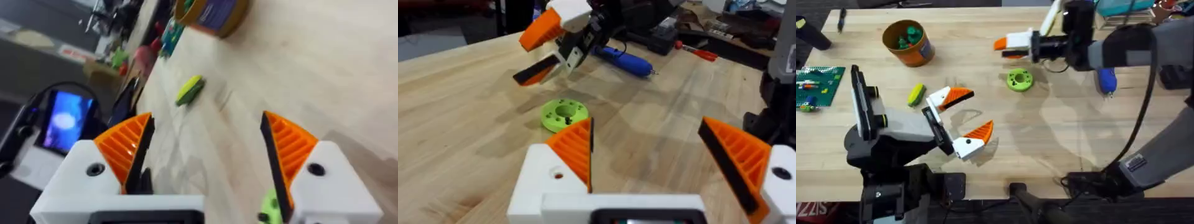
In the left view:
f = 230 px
In this image, which is closer: the vegetable near (190, 90) or the bucket near (211, 15)? Reply in plain English.
Comparing the vegetable near (190, 90) and the bucket near (211, 15), the smaller distance from the camera belongs to the bucket.

Check whether the width of the vegetable near (190, 90) is under 20 millimetres. Answer yes or no.
no

longest dimension the vegetable near (190, 90)
I need it in millimeters. Roughly is fine. Reply in plain English.
The actual length of the vegetable near (190, 90) is close to 87 millimetres.

How far from the vegetable near (190, 90) is the bucket near (211, 15) in millimeters? Roughly is fine. Reply in plain English.
The distance separating the bucket near (211, 15) and the vegetable near (190, 90) is roughly 158 millimetres.

